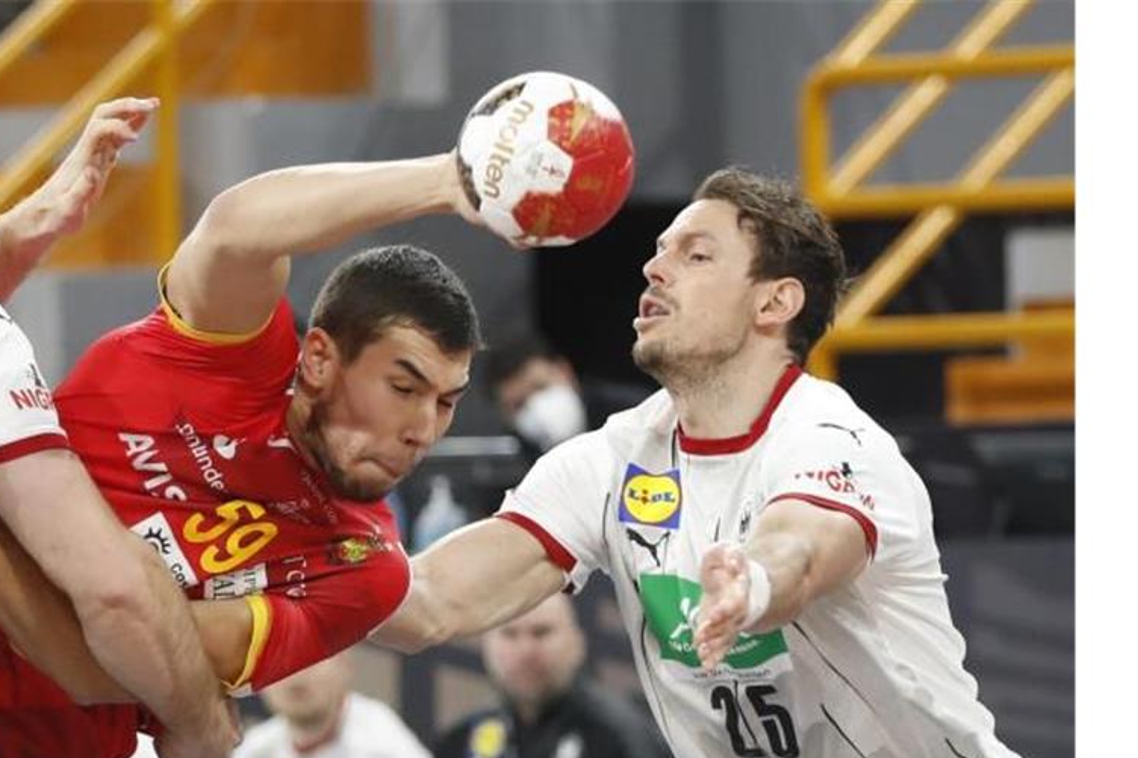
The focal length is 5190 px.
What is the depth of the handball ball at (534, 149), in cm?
855.5
